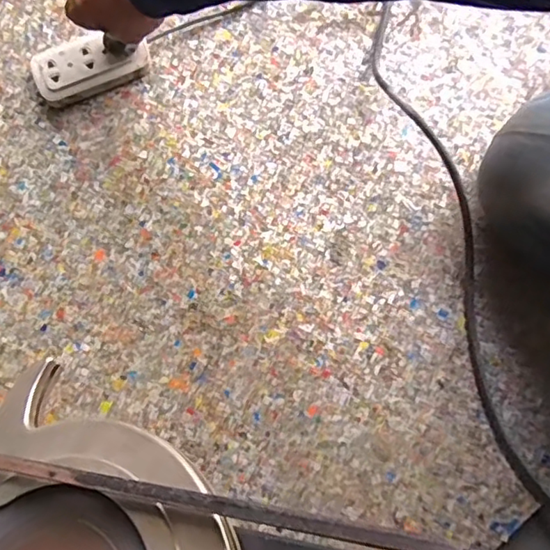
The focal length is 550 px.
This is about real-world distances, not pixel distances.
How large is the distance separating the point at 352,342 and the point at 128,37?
34.2 cm

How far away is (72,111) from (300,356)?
34.2 cm

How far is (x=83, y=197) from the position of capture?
1.783ft

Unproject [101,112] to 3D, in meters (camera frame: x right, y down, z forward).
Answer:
(-0.181, -0.170, 0.557)

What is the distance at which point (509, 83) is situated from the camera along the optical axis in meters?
0.586

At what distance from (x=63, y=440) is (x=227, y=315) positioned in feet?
0.687

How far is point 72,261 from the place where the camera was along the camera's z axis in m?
0.535

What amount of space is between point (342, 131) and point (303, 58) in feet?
0.300

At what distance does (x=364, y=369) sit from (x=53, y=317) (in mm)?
302

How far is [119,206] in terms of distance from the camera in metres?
0.546

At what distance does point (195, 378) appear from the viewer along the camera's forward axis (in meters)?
0.529

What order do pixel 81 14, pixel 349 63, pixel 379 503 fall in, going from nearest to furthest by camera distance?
pixel 81 14 → pixel 379 503 → pixel 349 63

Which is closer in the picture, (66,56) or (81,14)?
(81,14)

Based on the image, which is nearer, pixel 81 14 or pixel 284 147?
pixel 81 14

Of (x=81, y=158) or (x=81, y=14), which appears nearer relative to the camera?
(x=81, y=14)

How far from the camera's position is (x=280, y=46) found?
0.579 metres

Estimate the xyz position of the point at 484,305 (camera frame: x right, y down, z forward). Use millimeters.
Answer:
(198, 28, 553)

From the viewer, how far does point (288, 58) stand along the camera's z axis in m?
0.579

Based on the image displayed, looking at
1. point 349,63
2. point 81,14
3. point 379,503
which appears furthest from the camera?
point 349,63

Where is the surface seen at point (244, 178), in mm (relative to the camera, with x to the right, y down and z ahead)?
(-32, -98, 559)

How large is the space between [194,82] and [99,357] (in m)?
0.297

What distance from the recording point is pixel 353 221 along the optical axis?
560mm

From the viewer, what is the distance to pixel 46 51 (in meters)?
0.538
